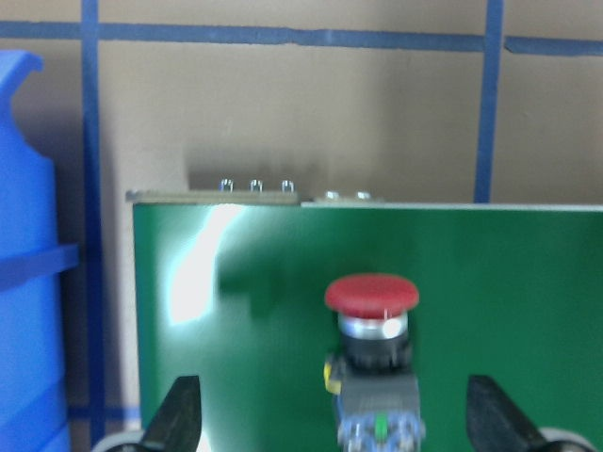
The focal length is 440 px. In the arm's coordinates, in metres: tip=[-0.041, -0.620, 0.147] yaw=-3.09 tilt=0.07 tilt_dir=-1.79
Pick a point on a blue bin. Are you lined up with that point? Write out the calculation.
Blue bin: at (32, 369)
Going straight down, the gripper lands at: (328, 339)
Gap right in the picture ≈ -0.163 m
Gap up in the picture ≈ -0.022 m
Picture right, in the arm's axes = (cos(yaw), sin(yaw)) = (cos(-3.09), sin(-3.09)) = (-0.999, -0.052)
Picture up, in the arm's axes = (-sin(yaw), cos(yaw)) = (0.052, -0.999)
Move = gap right × picture right + gap up × picture up = -0.163 × (-0.999, -0.052) + (-0.022) × (0.052, -0.999) = (0.162, 0.030) m
Goal = tip + move = (-0.041, -0.620) + (0.162, 0.030) = (0.121, -0.590) m
Length of the move = √(0.162² + 0.030²) = 0.165 m
Lined up (within 0.02 m)? 0.165 ≥ 0.02, so no
